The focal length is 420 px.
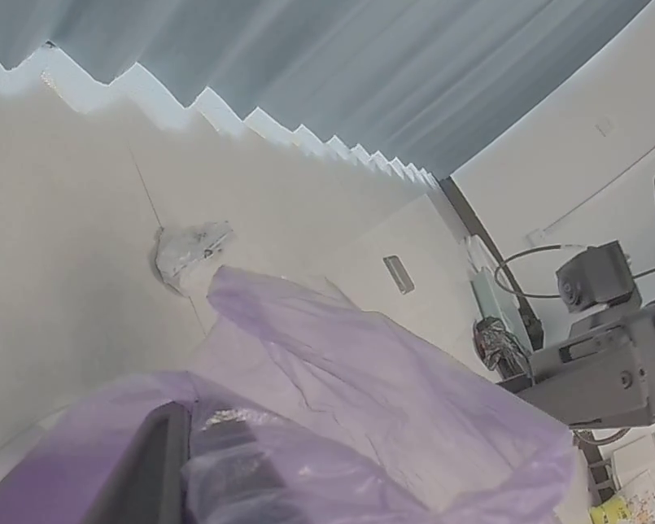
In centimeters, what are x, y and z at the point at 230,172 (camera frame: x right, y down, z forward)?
(-19.3, -18.3, 84.1)

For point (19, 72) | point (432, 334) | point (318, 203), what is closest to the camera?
point (19, 72)

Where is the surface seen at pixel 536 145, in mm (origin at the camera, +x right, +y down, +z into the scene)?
(1211, -605, 2355)

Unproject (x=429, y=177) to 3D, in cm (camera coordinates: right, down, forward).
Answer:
(59.3, -46.3, 246.8)

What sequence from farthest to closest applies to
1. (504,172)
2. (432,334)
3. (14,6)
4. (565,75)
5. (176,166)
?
(504,172) → (565,75) → (432,334) → (176,166) → (14,6)

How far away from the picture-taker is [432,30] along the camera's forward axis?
1042 mm

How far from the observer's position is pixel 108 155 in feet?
1.91

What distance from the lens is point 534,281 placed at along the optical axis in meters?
2.44

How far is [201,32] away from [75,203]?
408 mm

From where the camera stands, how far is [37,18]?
40.3cm

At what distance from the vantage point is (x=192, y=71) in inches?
28.44

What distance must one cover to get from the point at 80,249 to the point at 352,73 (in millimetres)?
842

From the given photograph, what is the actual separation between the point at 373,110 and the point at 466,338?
83.8cm

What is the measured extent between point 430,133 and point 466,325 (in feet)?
2.51

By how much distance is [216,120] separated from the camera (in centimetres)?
90.2

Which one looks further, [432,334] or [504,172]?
[504,172]

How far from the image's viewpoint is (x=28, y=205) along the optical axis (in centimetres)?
42.7

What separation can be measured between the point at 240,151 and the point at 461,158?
5.846 ft

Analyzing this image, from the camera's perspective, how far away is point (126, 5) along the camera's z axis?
19.99 inches

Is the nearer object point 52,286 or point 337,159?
point 52,286

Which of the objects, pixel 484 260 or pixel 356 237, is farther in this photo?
pixel 484 260

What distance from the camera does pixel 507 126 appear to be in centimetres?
233.3

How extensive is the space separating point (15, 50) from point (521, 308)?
8.199 ft
